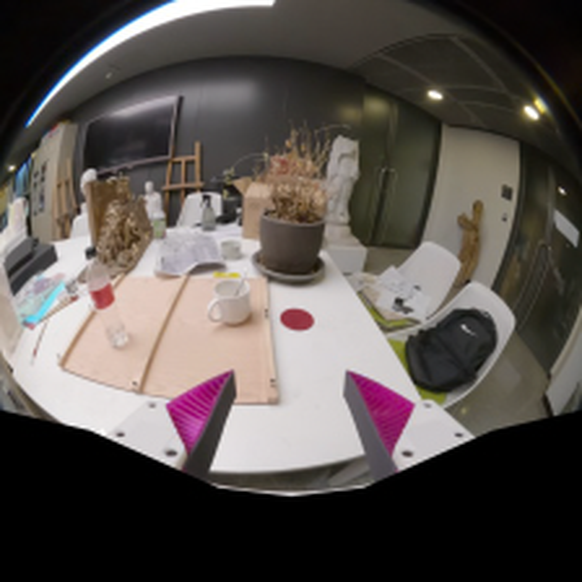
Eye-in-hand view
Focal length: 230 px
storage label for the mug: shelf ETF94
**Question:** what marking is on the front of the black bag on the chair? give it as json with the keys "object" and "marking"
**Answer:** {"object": "black bag", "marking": "white swoosh logo"}

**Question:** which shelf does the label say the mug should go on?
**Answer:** shelf ETF94

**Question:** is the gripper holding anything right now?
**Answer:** No, the gripper is open and isn't holding anything.

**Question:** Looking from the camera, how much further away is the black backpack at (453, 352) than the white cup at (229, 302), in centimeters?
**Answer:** approximately 21.4 centimeters

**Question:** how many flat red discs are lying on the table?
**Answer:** There is one flat red disc on the table.

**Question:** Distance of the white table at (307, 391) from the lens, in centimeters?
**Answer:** approximately 41.2 centimeters

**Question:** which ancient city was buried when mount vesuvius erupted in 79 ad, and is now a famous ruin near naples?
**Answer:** pompeii

